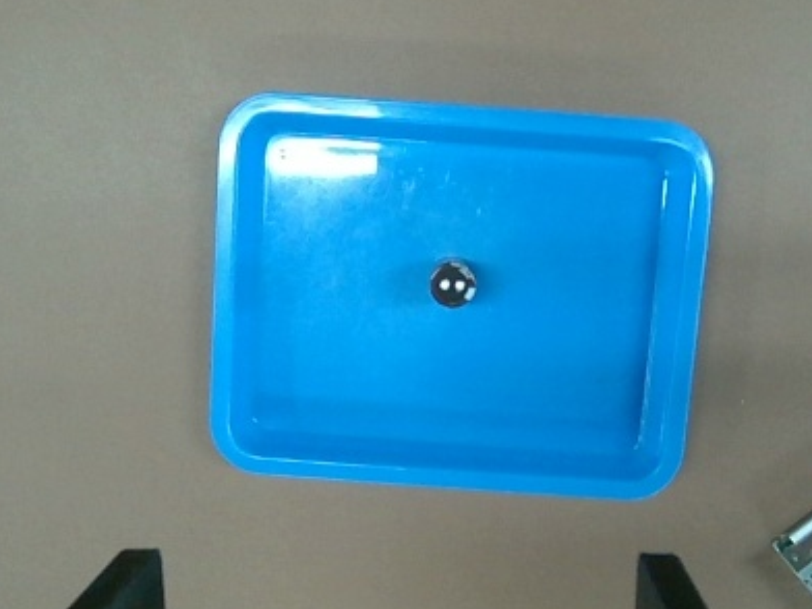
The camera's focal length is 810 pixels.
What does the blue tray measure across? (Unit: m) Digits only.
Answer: 0.333
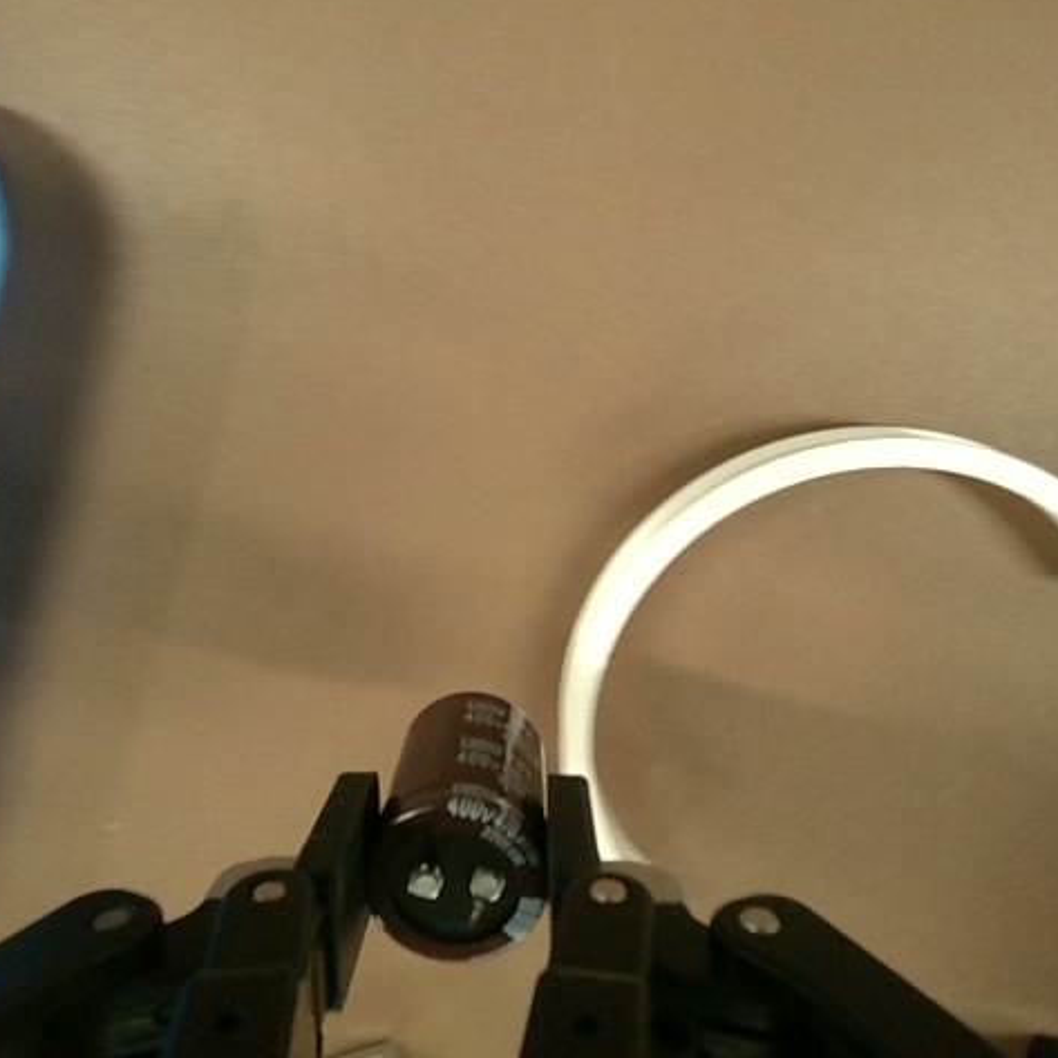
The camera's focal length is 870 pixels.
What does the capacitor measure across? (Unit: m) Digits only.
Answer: 0.026
